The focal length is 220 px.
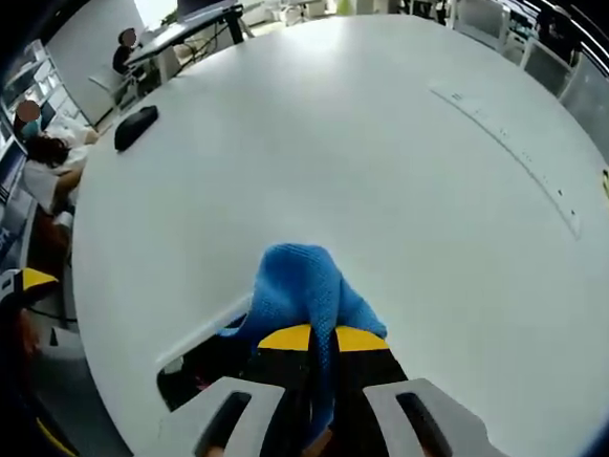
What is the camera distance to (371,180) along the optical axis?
0.173m

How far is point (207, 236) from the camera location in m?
0.172

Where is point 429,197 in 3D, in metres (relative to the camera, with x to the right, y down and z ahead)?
(0.102, -0.025, 0.161)

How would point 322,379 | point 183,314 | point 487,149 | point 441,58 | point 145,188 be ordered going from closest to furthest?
point 322,379 → point 183,314 → point 487,149 → point 145,188 → point 441,58

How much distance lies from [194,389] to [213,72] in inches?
18.75

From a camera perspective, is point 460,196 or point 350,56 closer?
point 460,196

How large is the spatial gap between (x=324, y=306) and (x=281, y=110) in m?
0.216

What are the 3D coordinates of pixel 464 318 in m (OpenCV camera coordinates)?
(0.114, 0.065, 0.118)

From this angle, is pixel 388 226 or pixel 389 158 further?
pixel 389 158

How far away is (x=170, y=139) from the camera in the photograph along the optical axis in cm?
24.2

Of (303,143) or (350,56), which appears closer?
(303,143)

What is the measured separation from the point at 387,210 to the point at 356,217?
25 mm

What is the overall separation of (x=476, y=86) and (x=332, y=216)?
36.6 centimetres

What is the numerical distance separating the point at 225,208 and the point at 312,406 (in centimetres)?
15.9

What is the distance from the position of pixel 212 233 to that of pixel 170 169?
0.115 m

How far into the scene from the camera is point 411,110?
0.681ft

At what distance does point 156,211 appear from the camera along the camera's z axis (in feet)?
0.632

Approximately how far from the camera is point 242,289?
0.150 metres

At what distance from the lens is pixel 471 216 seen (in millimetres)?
148

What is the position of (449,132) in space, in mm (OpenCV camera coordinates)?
(158, -106, 189)

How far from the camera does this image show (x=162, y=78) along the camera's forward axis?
3.899ft

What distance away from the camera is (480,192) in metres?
0.156

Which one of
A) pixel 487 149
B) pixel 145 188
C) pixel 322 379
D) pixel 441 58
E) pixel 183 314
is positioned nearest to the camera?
pixel 322 379
